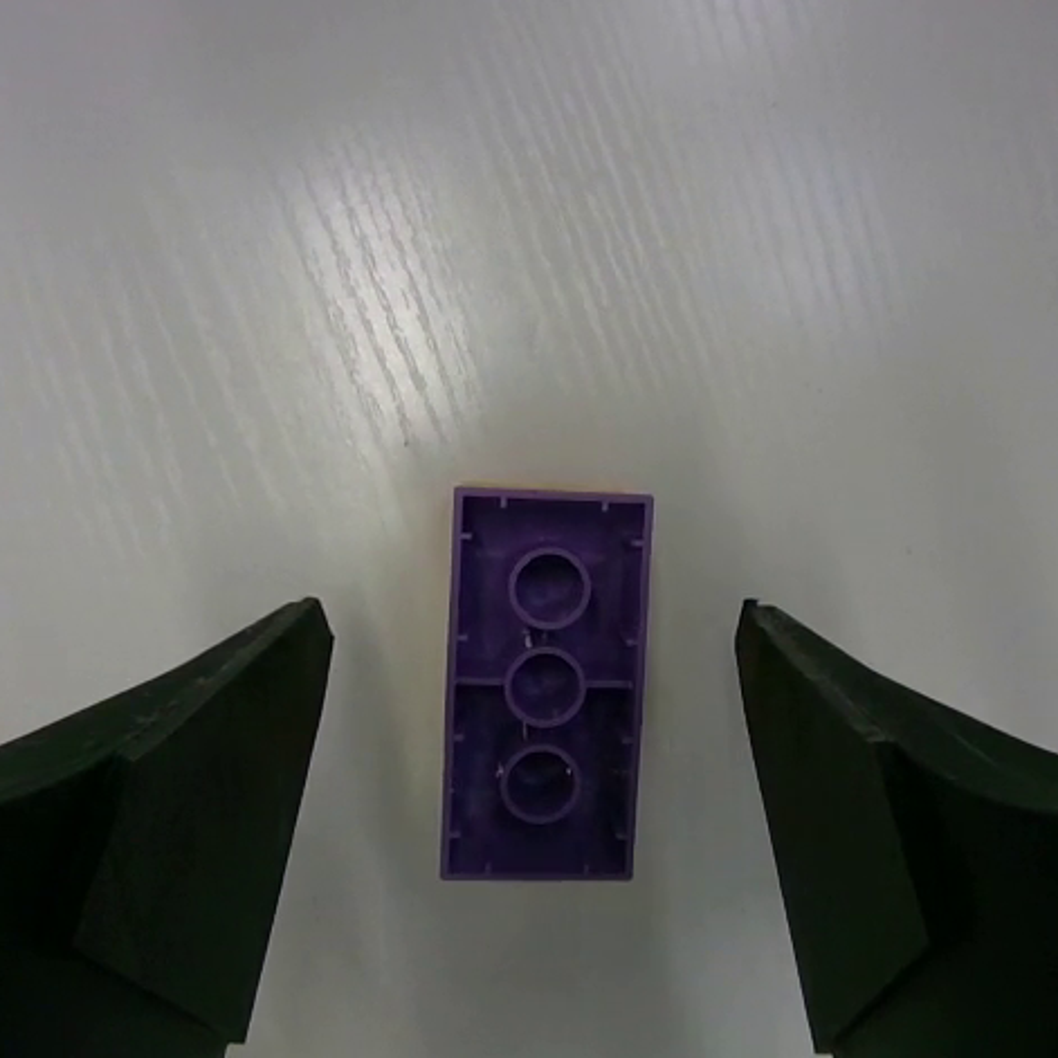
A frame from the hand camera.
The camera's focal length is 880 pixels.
Query: What's the overall length of the purple brick in metres? Tell me briefly.
Result: About 0.063 metres.
Query: Teleop here, how wide is the purple brick so I can set the jaws in metres? Tell me briefly.
Result: I'd say 0.032 metres.
